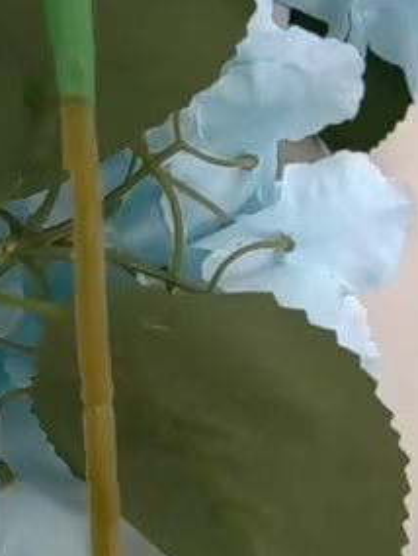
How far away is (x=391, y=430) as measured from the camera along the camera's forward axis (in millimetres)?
167

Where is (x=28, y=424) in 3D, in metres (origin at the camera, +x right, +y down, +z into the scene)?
(-0.045, 0.037, 0.187)

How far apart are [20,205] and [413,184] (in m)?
0.26

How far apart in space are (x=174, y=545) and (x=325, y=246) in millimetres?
81

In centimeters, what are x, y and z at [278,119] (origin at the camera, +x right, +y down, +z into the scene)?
(1.6, -3.8, 19.0)

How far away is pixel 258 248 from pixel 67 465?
7.1 cm

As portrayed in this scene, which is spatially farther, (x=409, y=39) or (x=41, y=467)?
(x=409, y=39)

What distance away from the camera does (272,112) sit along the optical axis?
0.19 metres

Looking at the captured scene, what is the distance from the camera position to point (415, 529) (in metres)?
0.32

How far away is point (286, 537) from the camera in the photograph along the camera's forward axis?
172 mm

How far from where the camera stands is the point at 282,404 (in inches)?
6.43

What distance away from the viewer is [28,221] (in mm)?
155

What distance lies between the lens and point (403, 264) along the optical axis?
0.35m

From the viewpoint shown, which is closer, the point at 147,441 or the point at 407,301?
the point at 147,441

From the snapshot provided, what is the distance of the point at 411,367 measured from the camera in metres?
0.34

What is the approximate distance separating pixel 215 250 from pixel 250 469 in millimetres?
51

